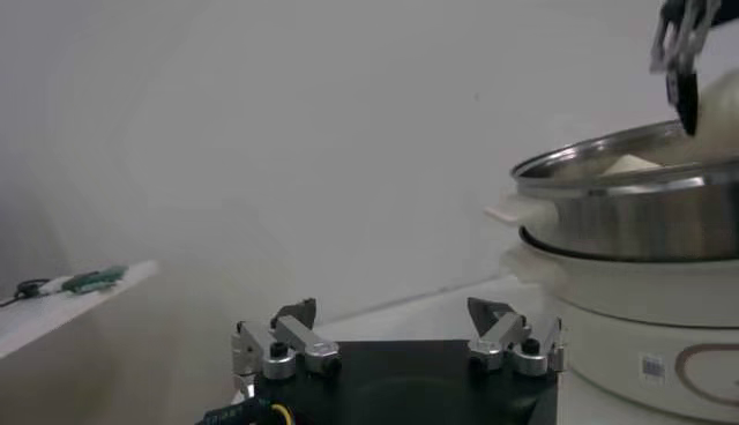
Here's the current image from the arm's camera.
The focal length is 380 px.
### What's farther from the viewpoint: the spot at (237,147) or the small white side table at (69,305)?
spot at (237,147)

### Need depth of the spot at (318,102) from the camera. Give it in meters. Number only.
0.641

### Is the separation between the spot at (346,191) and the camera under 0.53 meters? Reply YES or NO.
NO

